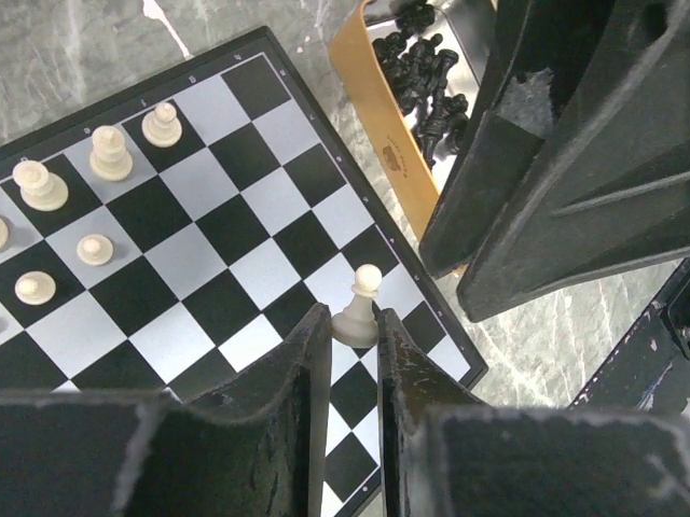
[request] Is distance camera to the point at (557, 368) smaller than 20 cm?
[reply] No
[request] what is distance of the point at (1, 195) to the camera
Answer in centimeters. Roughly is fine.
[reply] 23 cm
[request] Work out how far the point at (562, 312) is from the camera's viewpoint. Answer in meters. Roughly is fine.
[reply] 0.40 m
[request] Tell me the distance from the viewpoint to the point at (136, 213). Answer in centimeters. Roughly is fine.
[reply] 26 cm
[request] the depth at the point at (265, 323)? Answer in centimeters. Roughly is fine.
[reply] 28 cm
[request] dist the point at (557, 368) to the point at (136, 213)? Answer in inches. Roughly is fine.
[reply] 14 in
